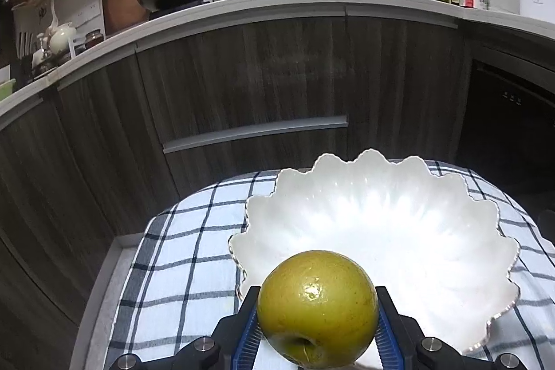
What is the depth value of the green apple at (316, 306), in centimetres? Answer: roughly 8.2 centimetres
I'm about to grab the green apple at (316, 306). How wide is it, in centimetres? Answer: roughly 4.2 centimetres
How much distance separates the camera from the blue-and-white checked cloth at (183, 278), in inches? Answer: roughly 11.5 inches
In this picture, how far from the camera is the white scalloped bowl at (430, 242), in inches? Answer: roughly 12.3 inches
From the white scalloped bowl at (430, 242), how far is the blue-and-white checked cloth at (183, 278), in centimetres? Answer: roughly 29.9 centimetres
